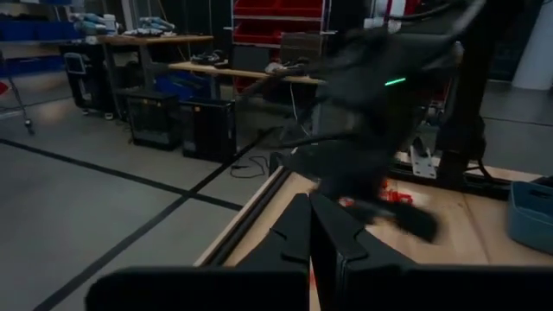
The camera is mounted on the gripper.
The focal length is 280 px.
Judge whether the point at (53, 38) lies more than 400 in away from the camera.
nope

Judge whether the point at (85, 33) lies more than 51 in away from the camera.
yep

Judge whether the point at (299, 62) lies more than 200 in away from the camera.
nope

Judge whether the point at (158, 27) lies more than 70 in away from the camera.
yep

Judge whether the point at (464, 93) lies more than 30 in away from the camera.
nope

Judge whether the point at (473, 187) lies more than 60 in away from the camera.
nope

